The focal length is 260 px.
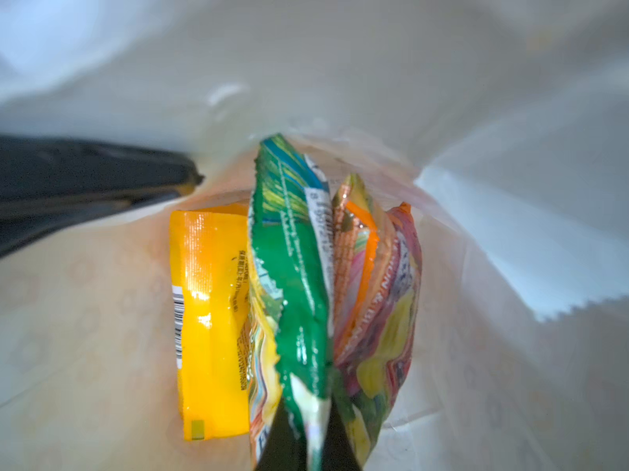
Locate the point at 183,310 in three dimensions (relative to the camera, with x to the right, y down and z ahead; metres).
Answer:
(-0.084, 0.045, 0.166)

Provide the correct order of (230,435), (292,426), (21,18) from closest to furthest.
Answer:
(21,18) → (292,426) → (230,435)

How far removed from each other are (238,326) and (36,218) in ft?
0.41

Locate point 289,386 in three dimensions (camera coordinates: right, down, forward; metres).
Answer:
(-0.006, 0.035, 0.064)

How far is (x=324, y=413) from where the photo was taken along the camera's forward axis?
0.206 feet

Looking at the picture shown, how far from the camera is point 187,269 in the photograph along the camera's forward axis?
0.543 feet

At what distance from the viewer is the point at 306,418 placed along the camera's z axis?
0.06m

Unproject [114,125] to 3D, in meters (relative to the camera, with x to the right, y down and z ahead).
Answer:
(-0.046, -0.024, 0.059)

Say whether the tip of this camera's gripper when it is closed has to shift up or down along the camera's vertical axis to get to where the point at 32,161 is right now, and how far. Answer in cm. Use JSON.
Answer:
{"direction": "up", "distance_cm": 6.3}

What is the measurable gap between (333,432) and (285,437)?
0.46 inches

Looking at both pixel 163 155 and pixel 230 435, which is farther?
pixel 230 435

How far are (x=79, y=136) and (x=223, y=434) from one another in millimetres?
179

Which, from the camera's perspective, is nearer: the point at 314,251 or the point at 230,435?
the point at 314,251

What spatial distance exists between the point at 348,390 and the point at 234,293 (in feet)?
0.33

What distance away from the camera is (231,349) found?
165mm

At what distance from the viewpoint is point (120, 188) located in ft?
0.19

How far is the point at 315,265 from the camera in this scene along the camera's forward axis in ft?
0.21

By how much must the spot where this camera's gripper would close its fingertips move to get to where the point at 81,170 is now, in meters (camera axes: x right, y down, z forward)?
(-0.045, -0.063, -0.040)

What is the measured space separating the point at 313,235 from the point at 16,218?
2.46 inches

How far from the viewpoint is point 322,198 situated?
75mm

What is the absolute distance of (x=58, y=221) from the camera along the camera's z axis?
0.06 m

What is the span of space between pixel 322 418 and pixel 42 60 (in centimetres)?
9.0

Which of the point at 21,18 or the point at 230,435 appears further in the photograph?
the point at 230,435

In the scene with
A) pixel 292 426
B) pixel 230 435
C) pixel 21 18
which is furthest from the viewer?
pixel 230 435

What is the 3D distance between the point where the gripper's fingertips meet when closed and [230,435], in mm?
114

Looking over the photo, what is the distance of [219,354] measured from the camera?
16.5 centimetres

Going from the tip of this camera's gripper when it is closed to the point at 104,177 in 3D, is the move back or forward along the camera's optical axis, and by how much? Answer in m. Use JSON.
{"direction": "back", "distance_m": 0.038}
